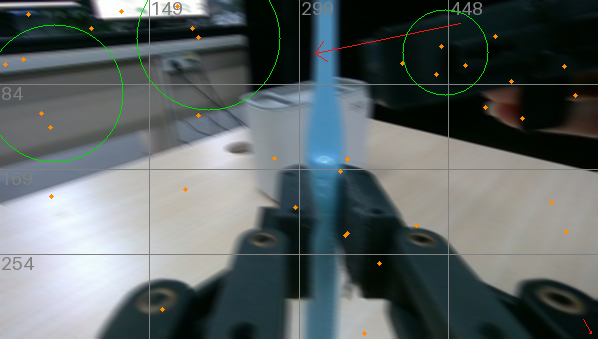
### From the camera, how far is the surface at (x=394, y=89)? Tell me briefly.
Somewhere near 4.1 inches.

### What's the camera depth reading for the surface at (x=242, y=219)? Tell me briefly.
Maybe 12.9 inches.

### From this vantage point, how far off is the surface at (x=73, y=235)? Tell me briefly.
The surface at (x=73, y=235) sits about 12.3 inches away.

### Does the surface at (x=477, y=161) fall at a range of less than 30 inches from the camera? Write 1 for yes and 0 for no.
1

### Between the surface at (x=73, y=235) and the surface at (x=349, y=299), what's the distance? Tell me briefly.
11.1 inches

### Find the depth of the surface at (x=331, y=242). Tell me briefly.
Roughly 3.8 inches.

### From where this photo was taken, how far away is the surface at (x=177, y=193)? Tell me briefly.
Roughly 14.9 inches from the viewpoint.

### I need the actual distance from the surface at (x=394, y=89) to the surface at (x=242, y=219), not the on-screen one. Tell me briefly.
They're about 10.1 inches apart.

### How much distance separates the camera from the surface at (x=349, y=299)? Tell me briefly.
Roughly 9.2 inches from the viewpoint.

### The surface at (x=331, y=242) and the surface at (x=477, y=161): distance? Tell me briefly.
Straight line: 16.2 inches.

